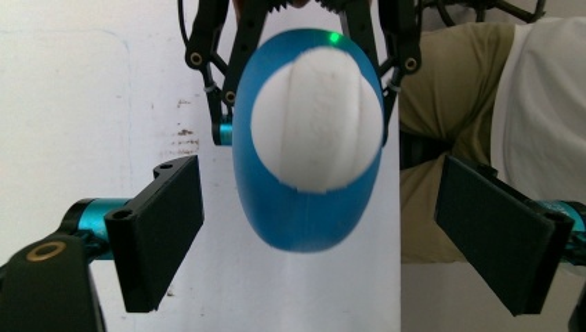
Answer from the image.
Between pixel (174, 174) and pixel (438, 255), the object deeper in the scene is pixel (438, 255).
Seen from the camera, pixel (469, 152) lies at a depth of 462 mm.
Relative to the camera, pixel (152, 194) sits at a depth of 79 mm.
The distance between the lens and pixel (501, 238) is 77 mm.
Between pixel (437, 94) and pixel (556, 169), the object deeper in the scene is pixel (437, 94).
